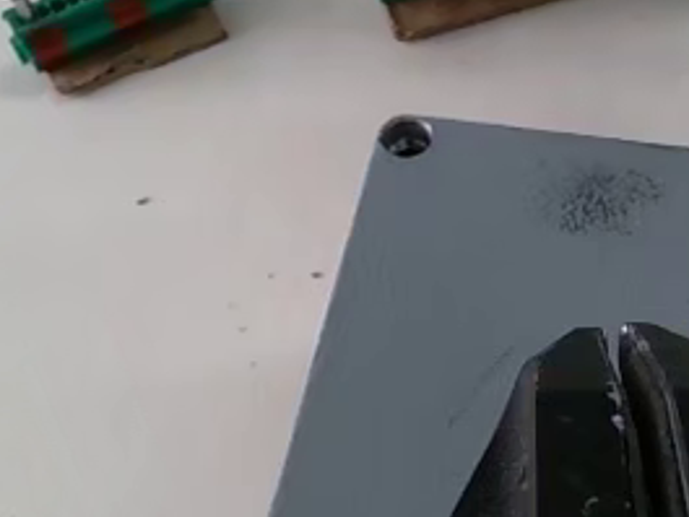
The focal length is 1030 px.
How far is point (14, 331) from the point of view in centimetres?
21.8

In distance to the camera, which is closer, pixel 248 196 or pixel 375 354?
pixel 375 354

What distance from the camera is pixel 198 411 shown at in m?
0.201

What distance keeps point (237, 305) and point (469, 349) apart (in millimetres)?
87

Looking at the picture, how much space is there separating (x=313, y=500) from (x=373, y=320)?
0.026 m

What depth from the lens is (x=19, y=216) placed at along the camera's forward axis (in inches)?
9.24

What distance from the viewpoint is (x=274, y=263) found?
21.8cm

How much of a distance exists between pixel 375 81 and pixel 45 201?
7.8 centimetres

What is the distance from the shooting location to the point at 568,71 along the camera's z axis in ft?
0.769

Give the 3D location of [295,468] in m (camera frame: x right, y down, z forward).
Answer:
(-0.006, 0.026, 0.131)

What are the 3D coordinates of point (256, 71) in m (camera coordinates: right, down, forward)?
(-0.020, -0.044, 0.249)

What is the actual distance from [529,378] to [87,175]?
17.7cm

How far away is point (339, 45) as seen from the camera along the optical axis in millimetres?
250

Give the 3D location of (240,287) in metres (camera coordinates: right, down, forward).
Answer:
(-0.020, 0.006, 0.216)

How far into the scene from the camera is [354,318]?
141 millimetres

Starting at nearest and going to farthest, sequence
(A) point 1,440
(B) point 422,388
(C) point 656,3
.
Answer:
(B) point 422,388
(A) point 1,440
(C) point 656,3

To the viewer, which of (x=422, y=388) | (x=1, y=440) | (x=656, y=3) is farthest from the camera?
(x=656, y=3)

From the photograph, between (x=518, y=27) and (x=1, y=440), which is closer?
(x=1, y=440)

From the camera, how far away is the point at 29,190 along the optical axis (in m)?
0.239

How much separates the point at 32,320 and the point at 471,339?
11.4cm

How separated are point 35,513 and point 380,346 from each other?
3.52 inches

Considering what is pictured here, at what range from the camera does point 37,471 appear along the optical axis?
7.85 inches
